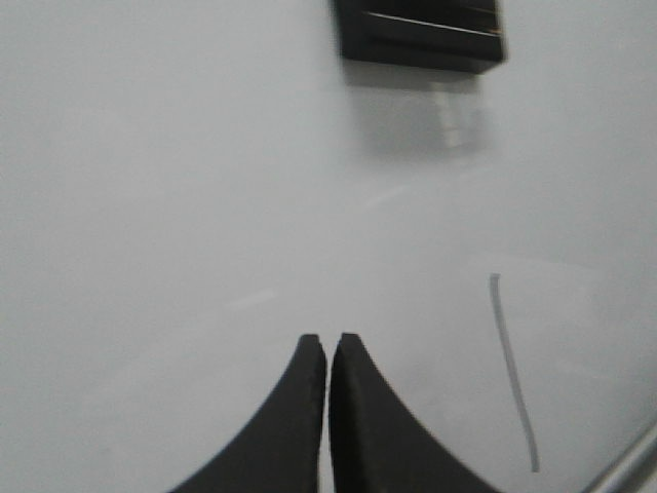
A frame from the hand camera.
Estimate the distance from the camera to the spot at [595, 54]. The spot at [595, 54] sits about 45.0 cm away.
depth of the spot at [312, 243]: Estimated at 27.9 cm.
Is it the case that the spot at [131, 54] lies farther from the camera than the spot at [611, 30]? no
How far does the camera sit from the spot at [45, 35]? 20.7 cm, roughly.
